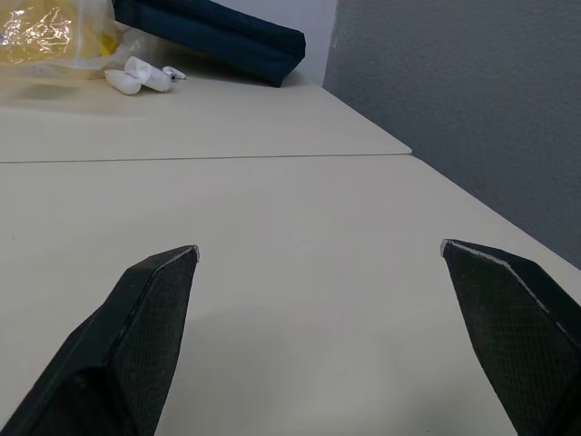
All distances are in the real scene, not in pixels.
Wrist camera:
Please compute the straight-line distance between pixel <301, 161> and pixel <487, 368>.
Best guess: 20.7 centimeters.
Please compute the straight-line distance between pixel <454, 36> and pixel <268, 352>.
Best guess: 45.5 centimeters.
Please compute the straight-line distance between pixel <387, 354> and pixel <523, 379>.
Best guess: 6.4 centimeters.
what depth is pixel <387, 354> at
Somewhere near 12.9 centimeters.
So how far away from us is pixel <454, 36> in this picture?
About 42.6 centimeters.
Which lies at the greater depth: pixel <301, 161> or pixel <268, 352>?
Pixel <301, 161> lies farther out.
